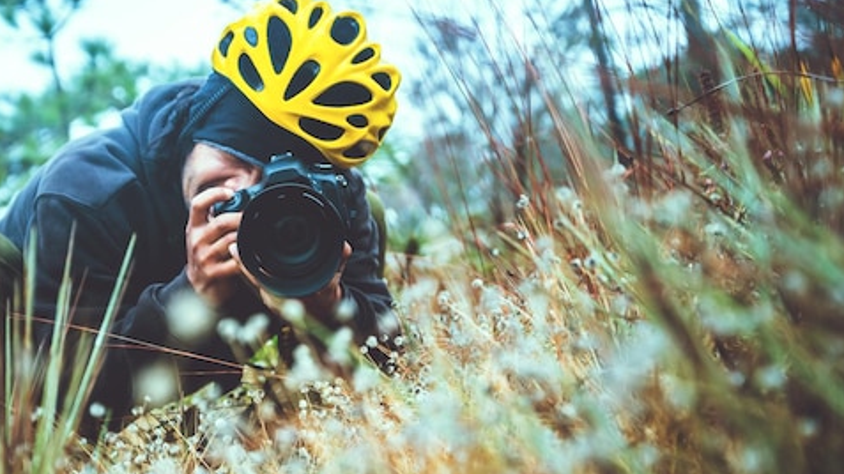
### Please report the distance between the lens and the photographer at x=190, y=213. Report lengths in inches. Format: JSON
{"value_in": 54.2}

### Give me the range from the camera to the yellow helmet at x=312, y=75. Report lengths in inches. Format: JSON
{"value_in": 54.1}

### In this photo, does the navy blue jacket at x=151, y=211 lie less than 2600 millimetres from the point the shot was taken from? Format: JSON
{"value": true}

